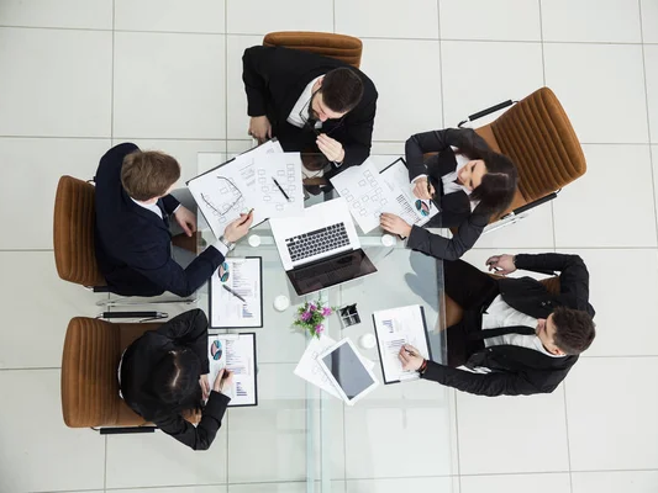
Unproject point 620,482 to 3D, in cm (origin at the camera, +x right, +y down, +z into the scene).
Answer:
(182, 148, 339)

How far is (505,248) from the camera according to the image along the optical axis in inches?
138

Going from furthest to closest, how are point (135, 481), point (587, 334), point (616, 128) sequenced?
point (616, 128), point (135, 481), point (587, 334)

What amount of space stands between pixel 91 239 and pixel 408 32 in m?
2.42

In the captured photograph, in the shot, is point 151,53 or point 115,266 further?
point 151,53

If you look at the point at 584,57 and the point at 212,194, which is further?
the point at 584,57

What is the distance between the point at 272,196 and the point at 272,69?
60 cm

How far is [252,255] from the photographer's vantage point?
8.26 feet

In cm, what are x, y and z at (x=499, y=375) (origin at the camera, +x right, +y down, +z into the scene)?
(80, 60, 255)

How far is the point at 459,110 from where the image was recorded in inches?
143

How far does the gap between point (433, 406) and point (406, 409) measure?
0.42ft

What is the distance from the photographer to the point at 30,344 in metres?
3.17

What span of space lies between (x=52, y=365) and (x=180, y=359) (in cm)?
148

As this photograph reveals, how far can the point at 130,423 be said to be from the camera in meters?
2.50

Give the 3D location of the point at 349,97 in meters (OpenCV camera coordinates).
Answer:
(0.09, -0.63, 2.31)

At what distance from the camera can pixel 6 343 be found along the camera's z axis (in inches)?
125

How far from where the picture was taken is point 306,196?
2.62 meters

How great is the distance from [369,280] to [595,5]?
2782 mm

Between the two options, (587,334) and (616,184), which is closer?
(587,334)

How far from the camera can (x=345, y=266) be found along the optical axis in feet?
8.30

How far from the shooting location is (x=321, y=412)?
2.52m

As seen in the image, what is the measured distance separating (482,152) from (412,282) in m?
0.72

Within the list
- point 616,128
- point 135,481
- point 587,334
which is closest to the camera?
point 587,334
